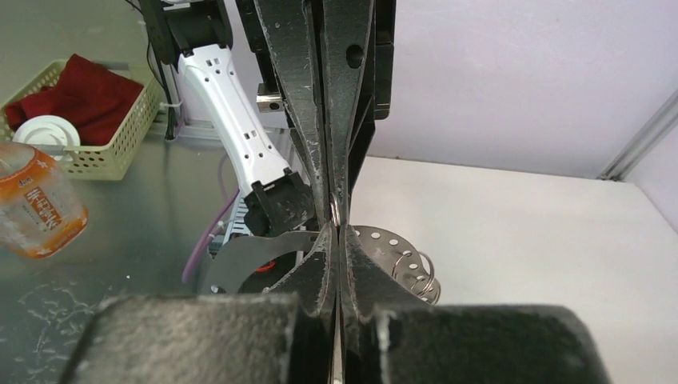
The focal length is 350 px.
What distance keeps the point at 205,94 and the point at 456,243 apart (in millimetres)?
462

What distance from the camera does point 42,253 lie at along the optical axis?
18.81 inches

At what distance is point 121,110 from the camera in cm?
68.3

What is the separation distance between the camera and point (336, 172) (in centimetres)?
15.2

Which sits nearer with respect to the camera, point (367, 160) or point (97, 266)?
point (97, 266)

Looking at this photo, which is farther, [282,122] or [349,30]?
[282,122]

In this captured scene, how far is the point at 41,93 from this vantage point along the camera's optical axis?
2.020 ft

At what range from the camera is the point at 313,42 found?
0.142 metres

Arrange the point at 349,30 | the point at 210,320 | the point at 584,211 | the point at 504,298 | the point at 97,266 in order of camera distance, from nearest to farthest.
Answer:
1. the point at 210,320
2. the point at 349,30
3. the point at 97,266
4. the point at 504,298
5. the point at 584,211

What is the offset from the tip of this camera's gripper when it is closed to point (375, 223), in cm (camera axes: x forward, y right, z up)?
(46.6, 6.1, -3.9)

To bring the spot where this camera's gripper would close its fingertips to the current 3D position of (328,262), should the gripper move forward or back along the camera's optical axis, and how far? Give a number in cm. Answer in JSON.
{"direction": "back", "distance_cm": 5.0}

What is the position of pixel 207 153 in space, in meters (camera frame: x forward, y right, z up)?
(0.689, -0.269, 0.078)

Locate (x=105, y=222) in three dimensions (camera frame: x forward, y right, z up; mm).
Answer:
(548, -380, -48)

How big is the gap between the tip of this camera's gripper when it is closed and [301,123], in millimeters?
49

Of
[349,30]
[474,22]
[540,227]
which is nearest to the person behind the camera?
[349,30]

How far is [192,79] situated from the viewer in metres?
0.434

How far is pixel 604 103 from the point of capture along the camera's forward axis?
70.4 cm

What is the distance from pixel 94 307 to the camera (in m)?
0.454

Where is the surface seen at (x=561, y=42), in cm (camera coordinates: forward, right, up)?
(61.7, 39.8, 27.0)

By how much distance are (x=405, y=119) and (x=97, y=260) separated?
2.001 feet

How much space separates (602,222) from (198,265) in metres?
0.758

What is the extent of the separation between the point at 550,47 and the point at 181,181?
0.718 meters

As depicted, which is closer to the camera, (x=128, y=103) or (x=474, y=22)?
(x=474, y=22)

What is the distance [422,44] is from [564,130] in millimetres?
390

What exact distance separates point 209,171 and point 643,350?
763mm

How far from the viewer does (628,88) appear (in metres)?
0.677

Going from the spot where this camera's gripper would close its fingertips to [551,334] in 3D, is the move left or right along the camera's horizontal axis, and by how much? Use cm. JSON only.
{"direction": "right", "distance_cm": 2.1}
